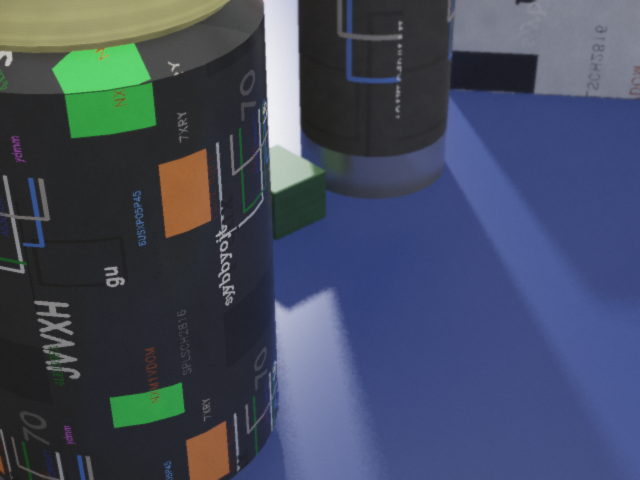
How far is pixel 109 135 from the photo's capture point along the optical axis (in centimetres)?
18.2

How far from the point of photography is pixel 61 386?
21.1 centimetres

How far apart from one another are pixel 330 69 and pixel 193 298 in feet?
0.446

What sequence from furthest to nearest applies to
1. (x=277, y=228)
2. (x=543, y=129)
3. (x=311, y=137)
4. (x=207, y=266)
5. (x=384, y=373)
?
1. (x=543, y=129)
2. (x=311, y=137)
3. (x=277, y=228)
4. (x=384, y=373)
5. (x=207, y=266)

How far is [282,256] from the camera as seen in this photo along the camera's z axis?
1.049 feet

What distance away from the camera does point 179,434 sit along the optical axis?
22.2 cm

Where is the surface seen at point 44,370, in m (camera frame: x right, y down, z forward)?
(-0.052, 0.025, 0.210)

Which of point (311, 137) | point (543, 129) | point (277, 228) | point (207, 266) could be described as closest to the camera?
point (207, 266)

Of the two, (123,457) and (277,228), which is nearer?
(123,457)

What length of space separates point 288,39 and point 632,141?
0.147 metres

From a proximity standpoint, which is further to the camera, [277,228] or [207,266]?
[277,228]

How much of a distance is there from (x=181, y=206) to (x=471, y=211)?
16.0 centimetres

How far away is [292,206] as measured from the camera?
0.324m

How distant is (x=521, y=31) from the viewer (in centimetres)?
39.2

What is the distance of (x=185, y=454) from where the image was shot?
0.226 m

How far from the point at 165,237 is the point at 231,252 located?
0.056 feet

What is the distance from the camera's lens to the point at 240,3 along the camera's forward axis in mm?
199

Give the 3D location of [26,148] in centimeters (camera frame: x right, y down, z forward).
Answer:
(-4.8, -1.5, 18.2)

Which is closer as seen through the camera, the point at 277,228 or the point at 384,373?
the point at 384,373

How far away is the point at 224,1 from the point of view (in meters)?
0.189

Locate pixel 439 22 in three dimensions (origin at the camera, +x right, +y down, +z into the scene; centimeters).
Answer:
(3.5, -6.3, 32.2)

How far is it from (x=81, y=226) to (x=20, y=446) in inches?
2.36

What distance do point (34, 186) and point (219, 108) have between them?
34 mm
